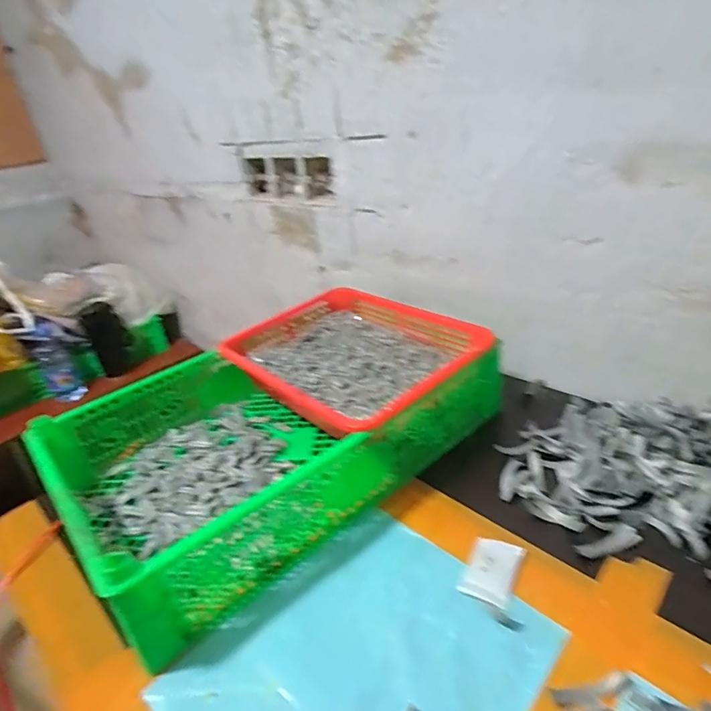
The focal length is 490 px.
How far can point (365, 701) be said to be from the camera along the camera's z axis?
0.347m

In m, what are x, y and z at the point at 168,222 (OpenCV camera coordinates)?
(-0.463, -0.329, 1.222)

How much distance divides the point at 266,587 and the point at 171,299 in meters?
1.101

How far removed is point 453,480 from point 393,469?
6.5 cm

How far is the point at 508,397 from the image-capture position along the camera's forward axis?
0.667 meters

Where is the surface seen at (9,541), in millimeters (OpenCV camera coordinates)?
(-386, 207, 551)

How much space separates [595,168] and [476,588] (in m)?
0.434

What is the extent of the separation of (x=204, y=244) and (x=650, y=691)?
46.00 inches

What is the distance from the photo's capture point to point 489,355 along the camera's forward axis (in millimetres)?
576

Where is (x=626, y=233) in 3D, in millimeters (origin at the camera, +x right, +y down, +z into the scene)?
(286, -129, 521)

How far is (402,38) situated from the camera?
2.011 ft

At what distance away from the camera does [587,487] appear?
1.622 feet

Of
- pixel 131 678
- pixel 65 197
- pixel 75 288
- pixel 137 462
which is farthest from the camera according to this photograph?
pixel 65 197

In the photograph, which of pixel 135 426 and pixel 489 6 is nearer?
pixel 489 6

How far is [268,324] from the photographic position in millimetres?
722

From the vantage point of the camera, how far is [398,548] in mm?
457

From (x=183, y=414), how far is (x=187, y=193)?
0.714 meters

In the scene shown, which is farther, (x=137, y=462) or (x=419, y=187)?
(x=419, y=187)

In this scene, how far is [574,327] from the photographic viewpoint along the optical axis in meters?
0.596

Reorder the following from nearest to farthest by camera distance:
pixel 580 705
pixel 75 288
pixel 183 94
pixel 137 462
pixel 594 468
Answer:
pixel 580 705 < pixel 594 468 < pixel 137 462 < pixel 183 94 < pixel 75 288

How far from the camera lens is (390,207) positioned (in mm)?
744

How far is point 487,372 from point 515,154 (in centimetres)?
25.8

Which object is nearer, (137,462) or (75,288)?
(137,462)
